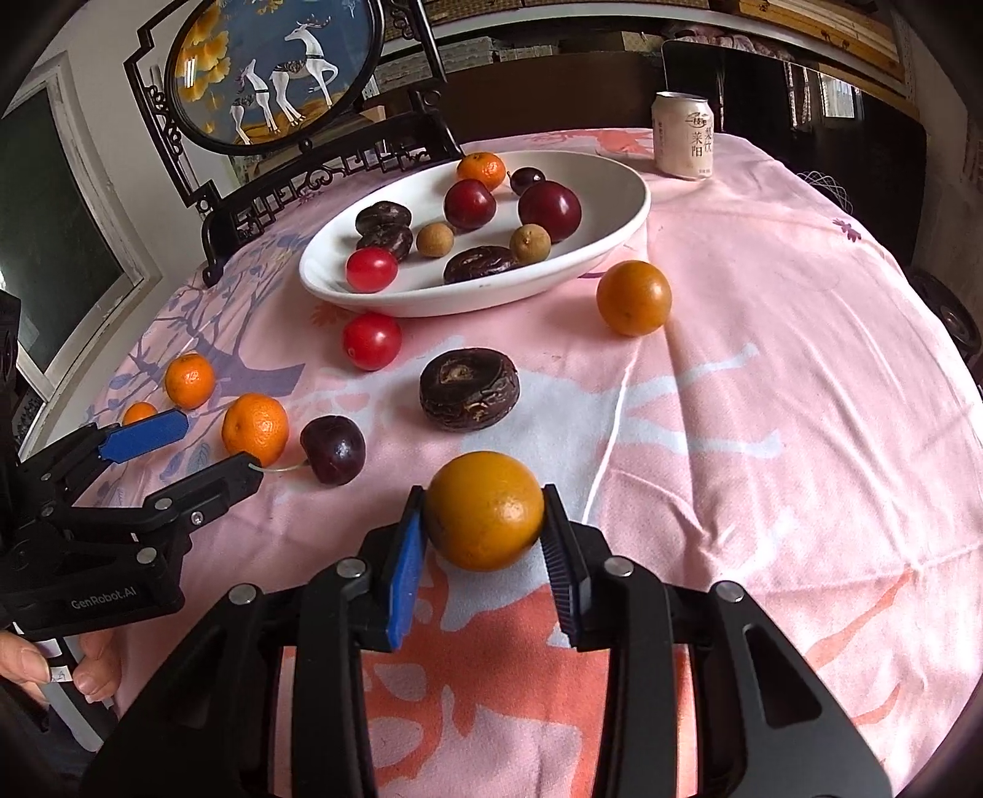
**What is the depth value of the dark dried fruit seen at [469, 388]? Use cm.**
14.7 centimeters

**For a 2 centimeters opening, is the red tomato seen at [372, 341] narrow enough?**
no

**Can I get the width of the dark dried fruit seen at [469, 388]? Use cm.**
4.1 centimeters

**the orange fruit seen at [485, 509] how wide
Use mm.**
34 millimeters

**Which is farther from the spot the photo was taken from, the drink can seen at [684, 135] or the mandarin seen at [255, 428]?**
the drink can

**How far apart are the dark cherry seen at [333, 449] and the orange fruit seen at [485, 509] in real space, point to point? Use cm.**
7.6 centimeters

